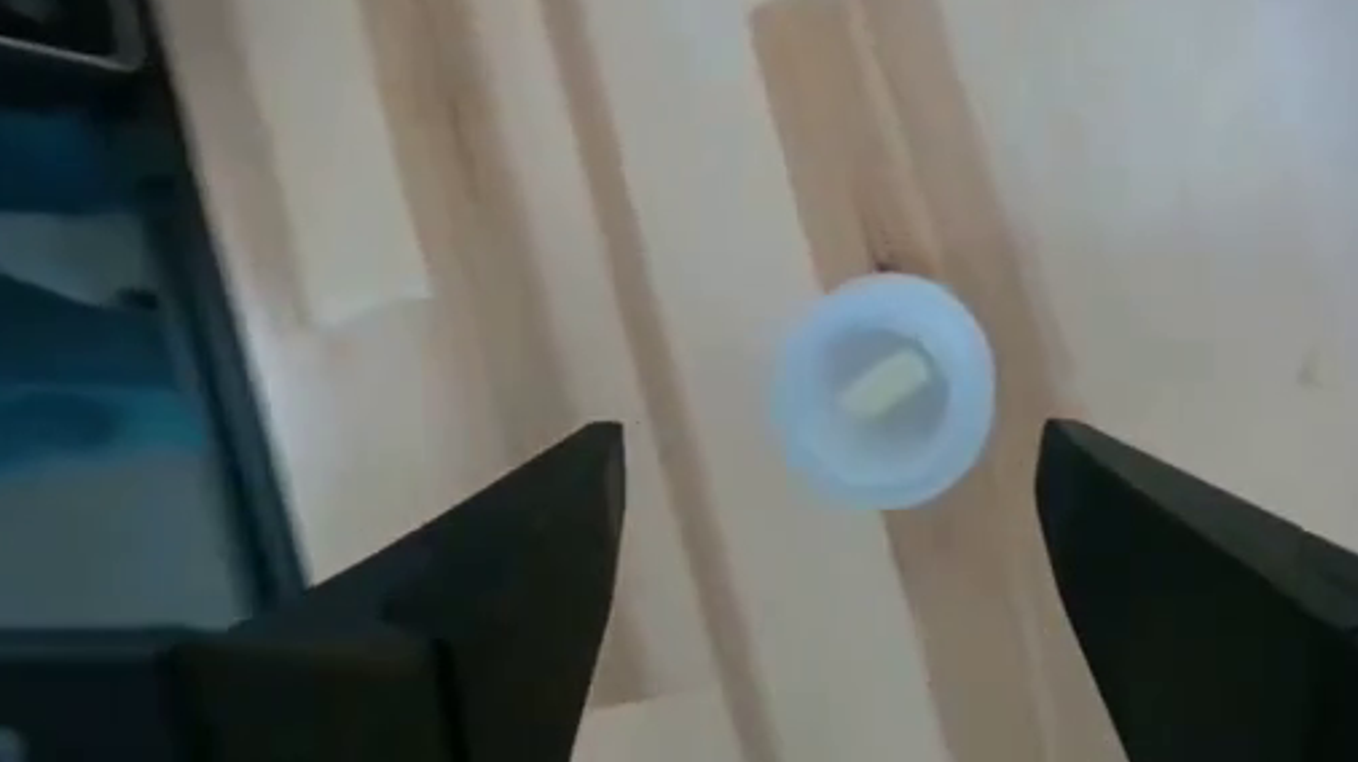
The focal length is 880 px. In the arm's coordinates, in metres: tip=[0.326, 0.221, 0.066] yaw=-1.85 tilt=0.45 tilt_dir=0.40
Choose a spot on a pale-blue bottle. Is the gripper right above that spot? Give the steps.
Pale-blue bottle: pixel (884, 390)
Where the gripper would land: (857, 444)
Gap right in the image ≈ 0.004 m
Gap up in the image ≈ 0.007 m
Image right, in the arm's axes = (cos(yaw), sin(yaw)) = (cos(-1.85), sin(-1.85)) = (-0.276, -0.961)
Image up, in the arm's axes = (-sin(yaw), cos(yaw)) = (0.961, -0.276)
Move = gap right · image right + gap up · image up = 0.004 · (-0.276, -0.961) + 0.007 · (0.961, -0.276) = (0.006, -0.006) m
Target = tip + move = (0.326, 0.221) + (0.006, -0.006) = (0.332, 0.215) m
Length of the move = √(0.006² + (-0.006)²) = 0.008 m
Lined up (within 0.02 m)? 0.008 < 0.02, so yes
